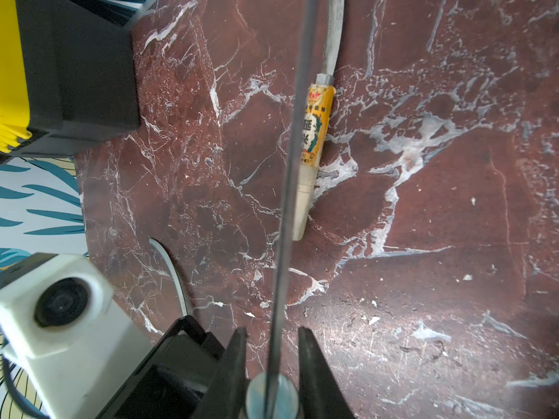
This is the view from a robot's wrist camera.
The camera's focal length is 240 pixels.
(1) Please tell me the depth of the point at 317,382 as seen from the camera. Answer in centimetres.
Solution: About 6.6 cm.
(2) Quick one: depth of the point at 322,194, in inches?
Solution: Estimated at 8.8 in.
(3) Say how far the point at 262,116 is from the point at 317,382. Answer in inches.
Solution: roughly 9.0 in
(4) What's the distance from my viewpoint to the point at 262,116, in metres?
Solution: It's about 0.248 m away.
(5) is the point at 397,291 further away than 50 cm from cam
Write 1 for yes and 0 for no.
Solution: 0
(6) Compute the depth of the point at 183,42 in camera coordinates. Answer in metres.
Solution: That's 0.298 m.
